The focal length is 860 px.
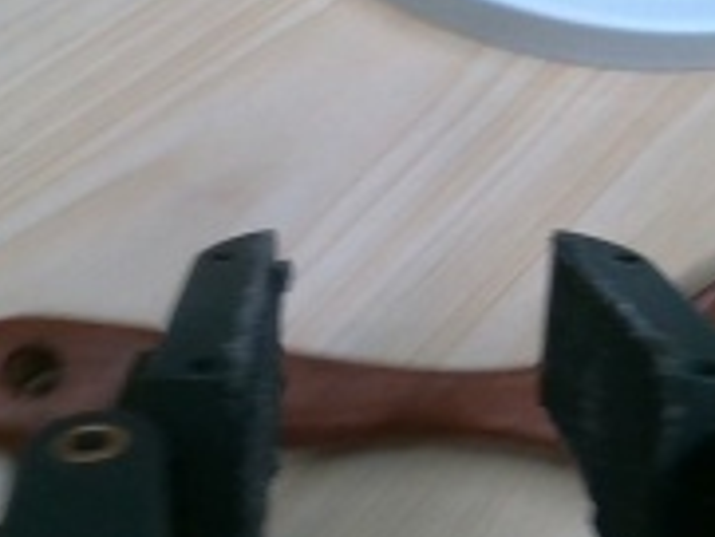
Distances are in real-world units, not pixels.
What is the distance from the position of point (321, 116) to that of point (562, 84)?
0.06 meters

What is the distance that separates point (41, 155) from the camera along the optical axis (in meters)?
0.17

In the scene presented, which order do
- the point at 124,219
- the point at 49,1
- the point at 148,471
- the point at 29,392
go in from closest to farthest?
1. the point at 148,471
2. the point at 29,392
3. the point at 124,219
4. the point at 49,1

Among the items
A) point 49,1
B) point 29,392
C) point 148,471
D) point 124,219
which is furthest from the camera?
point 49,1

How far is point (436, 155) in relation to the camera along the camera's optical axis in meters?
0.18

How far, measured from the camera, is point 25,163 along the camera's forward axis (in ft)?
0.56

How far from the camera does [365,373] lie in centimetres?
14.8

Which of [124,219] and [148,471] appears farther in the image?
[124,219]

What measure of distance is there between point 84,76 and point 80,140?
0.02m

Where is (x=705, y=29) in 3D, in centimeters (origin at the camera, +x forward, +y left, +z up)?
(19.0, -7.7, 5.3)

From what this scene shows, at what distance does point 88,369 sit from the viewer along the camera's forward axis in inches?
5.52

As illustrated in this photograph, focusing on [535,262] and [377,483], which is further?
[535,262]

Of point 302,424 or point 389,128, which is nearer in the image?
point 302,424

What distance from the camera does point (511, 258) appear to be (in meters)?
0.17

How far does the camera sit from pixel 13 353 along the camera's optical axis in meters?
0.14

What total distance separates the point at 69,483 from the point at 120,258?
10.3 cm

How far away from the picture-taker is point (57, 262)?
0.16m

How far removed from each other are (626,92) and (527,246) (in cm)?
4.8

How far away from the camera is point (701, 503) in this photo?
7.7 cm

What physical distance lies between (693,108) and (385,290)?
0.279 ft

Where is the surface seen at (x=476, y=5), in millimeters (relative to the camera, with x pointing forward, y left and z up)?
(189, -26, 58)

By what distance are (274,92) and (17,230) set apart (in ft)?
0.20

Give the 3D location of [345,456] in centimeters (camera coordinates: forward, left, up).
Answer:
(15.1, 0.2, -3.3)
